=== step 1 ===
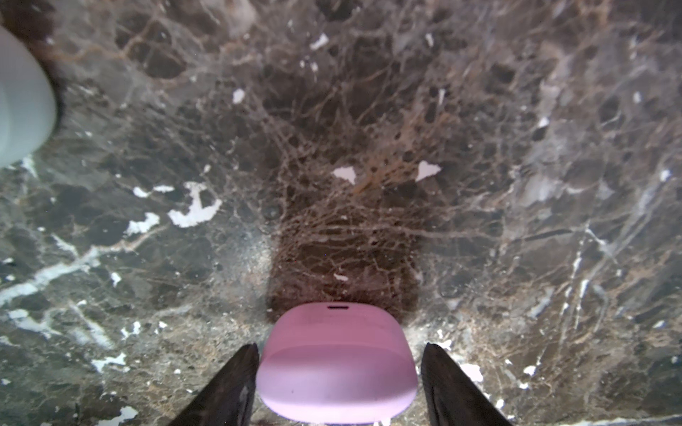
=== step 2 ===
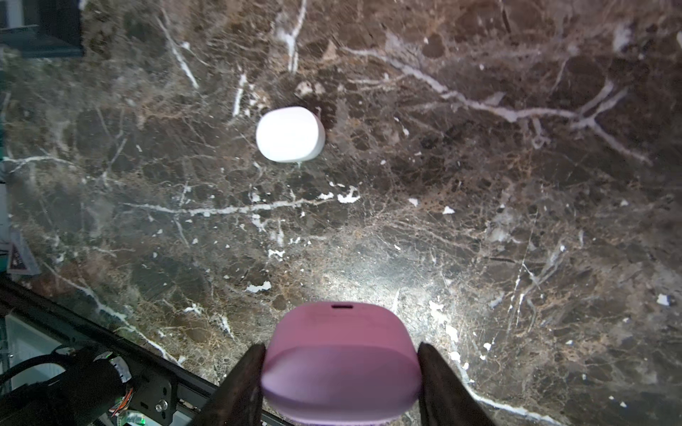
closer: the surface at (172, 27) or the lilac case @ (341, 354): lilac case @ (341, 354)
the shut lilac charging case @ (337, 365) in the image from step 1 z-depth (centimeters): 8
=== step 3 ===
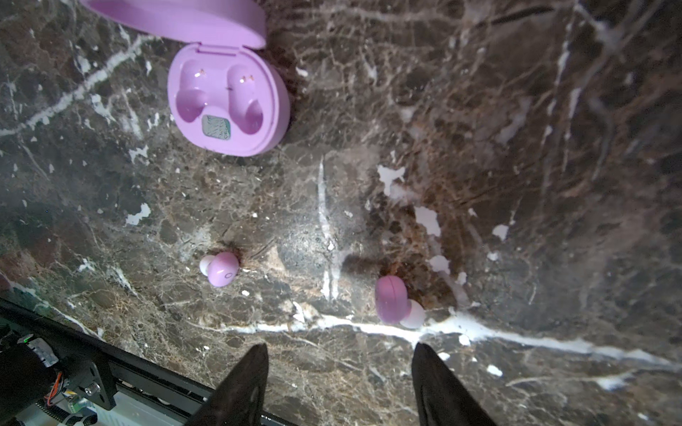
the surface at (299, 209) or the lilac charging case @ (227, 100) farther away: surface at (299, 209)
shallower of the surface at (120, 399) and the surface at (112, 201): surface at (112, 201)
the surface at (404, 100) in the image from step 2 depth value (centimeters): 20
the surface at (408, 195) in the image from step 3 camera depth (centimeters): 11
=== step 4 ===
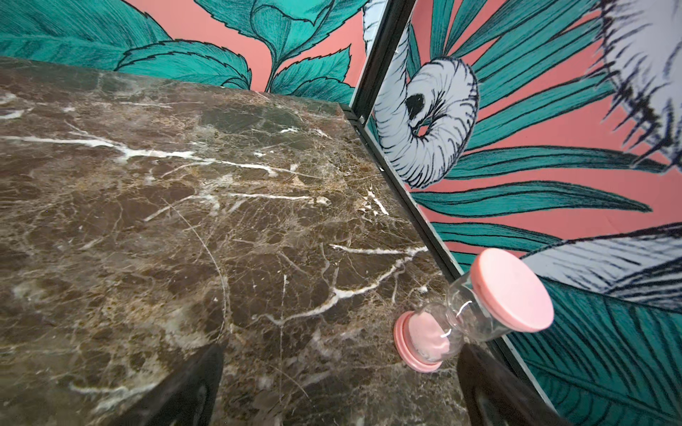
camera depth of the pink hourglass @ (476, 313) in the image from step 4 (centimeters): 13
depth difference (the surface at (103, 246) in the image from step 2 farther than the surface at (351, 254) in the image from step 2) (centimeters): 10
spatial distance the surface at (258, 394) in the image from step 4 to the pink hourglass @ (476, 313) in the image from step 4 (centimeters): 14
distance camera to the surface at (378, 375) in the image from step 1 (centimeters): 8
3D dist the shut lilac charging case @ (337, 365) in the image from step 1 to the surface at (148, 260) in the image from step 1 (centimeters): 8
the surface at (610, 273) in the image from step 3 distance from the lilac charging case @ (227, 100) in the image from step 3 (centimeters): 16
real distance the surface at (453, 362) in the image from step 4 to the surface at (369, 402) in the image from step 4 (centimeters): 8
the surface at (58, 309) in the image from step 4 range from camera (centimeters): 14
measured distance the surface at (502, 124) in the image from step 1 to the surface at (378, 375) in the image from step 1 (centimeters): 9
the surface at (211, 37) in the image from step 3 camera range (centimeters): 9
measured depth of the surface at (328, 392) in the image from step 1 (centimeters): 8
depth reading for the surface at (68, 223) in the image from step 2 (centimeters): 34
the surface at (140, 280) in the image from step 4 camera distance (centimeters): 17
